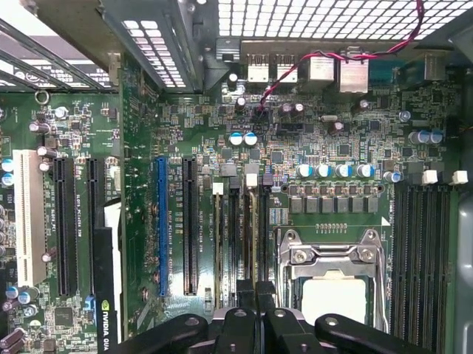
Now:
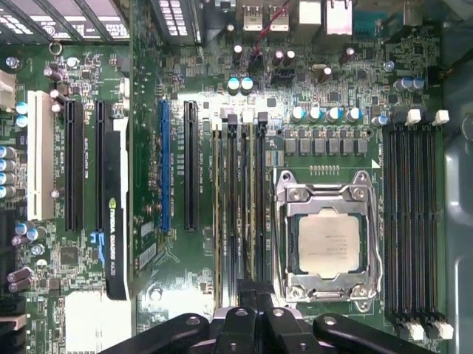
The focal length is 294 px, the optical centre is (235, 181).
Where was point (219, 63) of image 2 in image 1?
[221, 113]
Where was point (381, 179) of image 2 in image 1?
[391, 237]
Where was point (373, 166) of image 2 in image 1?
[383, 223]
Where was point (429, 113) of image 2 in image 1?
[446, 173]
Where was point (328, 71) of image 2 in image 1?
[339, 126]
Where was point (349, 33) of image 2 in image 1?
[365, 90]
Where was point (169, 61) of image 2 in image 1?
[166, 110]
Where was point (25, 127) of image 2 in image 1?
[12, 186]
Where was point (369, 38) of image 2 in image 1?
[385, 85]
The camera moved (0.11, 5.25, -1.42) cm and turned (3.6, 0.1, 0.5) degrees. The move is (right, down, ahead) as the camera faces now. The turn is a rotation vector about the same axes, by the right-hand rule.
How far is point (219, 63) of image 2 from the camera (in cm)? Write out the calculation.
Same point in image 1: (221, 113)
Lens distortion: small
Without the rotation = (221, 113) rotated by (-3.6, -0.1, -0.5) degrees = (220, 132)
Shift in y = 132 - 63 = 69 px
Pixels from centre = 132 - 181 = -49 px
Depth = (focal length * move down - pixels from centre * move ahead) / shift = (294 * 5.25 - (-49) * (-1.42)) / 69 = (1543.5 - 69.58) / 69 = 1473.92 / 69 = 21.4 cm
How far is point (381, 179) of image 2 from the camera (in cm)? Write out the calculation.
Same point in image 1: (391, 237)
Lens distortion: small
Without the rotation = (391, 237) rotated by (-3.6, -0.1, -0.5) degrees = (393, 255)
Shift in y = 255 - 179 = 76 px
Pixels from centre = 255 - 181 = 74 px
Depth = (focal length * move down - pixels from centre * move ahead) / shift = (294 * 5.25 - 74 * (-1.42)) / 76 = (1543.5 - (-105.08)) / 76 = 1648.58 / 76 = 21.7 cm
